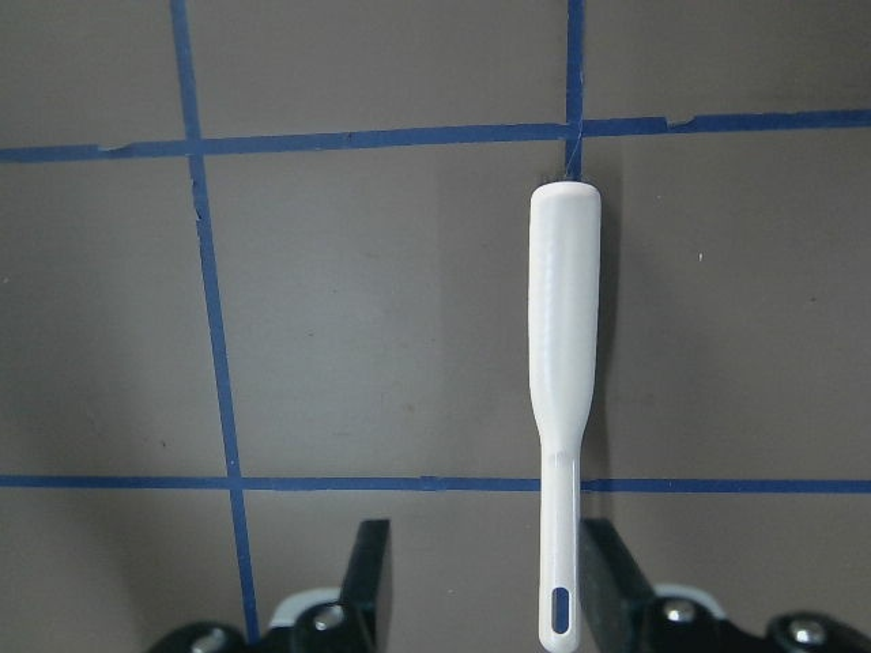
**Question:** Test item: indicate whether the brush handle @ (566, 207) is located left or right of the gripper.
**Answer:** Looks like right.

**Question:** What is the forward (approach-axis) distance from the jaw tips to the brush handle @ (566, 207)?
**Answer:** That'd be 19.0 cm.

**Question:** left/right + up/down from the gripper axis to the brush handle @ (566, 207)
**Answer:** Shift 5.7 cm to the right and 10.6 cm up.

